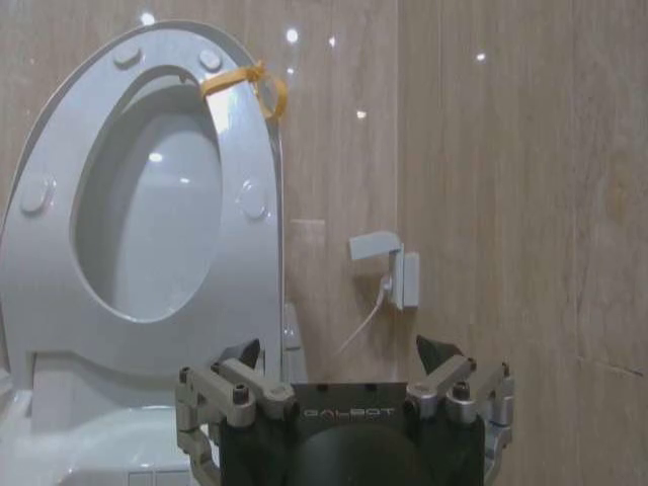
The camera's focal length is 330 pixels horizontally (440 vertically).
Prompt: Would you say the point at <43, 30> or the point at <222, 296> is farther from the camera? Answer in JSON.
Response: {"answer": "point at <43, 30>"}

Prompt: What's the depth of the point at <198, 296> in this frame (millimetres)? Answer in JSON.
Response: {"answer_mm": 442}

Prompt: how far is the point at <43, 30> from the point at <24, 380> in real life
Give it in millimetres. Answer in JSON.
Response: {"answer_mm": 601}

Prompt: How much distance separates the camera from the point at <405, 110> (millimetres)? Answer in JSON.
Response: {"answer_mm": 720}

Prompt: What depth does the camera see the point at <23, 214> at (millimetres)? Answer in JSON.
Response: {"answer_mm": 432}

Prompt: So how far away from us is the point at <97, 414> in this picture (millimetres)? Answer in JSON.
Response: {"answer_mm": 466}

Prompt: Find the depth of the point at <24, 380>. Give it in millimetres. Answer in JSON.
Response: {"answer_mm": 449}

